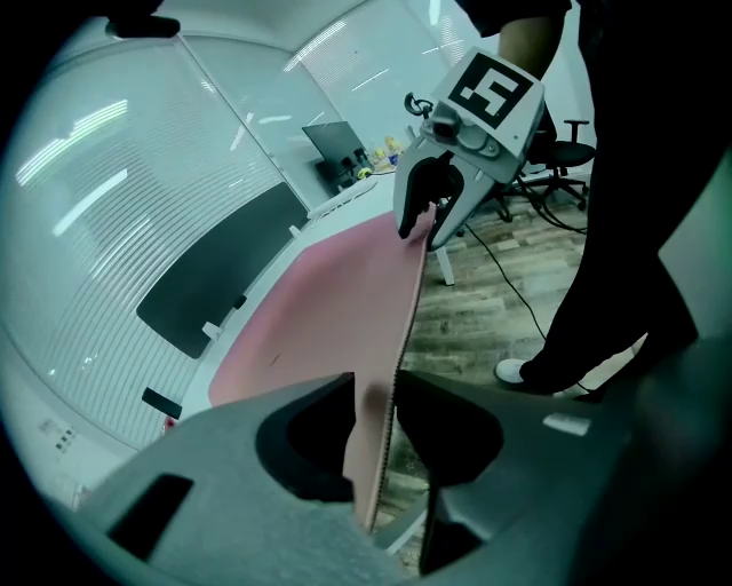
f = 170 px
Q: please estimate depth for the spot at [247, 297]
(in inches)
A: 20.5
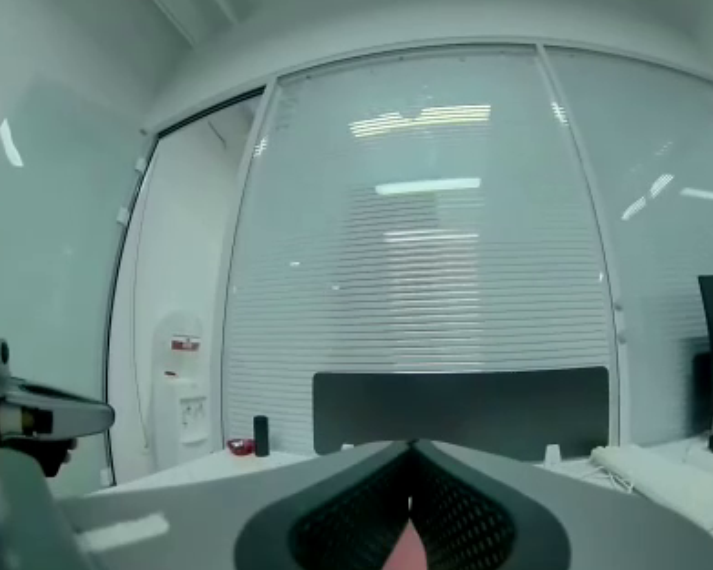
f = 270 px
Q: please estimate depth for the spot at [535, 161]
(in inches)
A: 28.6
